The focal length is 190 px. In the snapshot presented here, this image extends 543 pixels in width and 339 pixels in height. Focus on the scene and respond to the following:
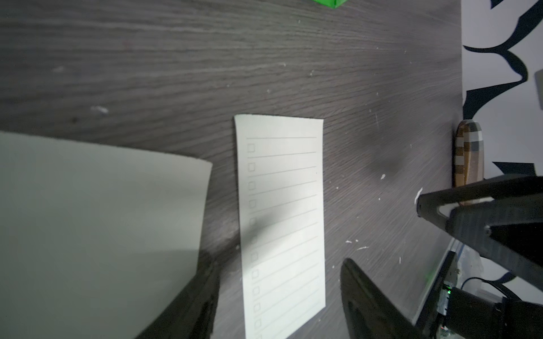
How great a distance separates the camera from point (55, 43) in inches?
2.38

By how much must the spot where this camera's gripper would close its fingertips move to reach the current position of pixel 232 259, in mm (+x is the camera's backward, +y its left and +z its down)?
(-5, 24, -3)

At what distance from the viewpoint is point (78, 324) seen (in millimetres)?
66

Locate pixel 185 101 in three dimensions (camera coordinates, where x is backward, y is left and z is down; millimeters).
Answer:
(-84, 40, -25)

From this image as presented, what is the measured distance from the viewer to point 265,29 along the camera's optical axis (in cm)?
10.7

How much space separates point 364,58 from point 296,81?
3.49 inches

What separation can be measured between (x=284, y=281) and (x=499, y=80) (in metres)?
0.600

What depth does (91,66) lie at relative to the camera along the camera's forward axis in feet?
0.215

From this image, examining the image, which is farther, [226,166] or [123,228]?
[226,166]

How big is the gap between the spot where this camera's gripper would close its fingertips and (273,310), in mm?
43

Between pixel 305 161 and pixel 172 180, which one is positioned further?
pixel 305 161

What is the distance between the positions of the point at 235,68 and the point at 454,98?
1.518 feet

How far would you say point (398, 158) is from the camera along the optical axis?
8.73 inches

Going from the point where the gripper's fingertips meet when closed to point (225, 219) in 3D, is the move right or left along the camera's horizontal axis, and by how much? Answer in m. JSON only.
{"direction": "left", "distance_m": 0.026}

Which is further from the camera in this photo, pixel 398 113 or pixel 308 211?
pixel 398 113

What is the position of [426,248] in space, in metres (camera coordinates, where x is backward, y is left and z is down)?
(-0.300, -0.236, 0.127)

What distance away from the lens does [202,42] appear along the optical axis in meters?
0.087

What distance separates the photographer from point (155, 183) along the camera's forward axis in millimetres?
77

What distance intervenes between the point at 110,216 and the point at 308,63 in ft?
0.421

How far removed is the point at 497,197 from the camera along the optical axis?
0.136 m

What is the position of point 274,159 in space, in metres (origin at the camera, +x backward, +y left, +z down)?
(-0.114, 0.001, -0.002)

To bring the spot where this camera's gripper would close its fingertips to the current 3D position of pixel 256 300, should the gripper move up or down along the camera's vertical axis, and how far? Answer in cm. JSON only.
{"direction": "down", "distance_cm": 2.5}

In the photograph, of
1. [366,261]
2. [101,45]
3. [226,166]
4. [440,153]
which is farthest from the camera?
[440,153]

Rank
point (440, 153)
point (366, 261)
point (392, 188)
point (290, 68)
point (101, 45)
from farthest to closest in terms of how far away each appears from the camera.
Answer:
point (440, 153) → point (392, 188) → point (366, 261) → point (290, 68) → point (101, 45)

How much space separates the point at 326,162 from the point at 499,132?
55.3 cm

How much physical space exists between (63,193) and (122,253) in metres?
0.027

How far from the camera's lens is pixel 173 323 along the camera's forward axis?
60 millimetres
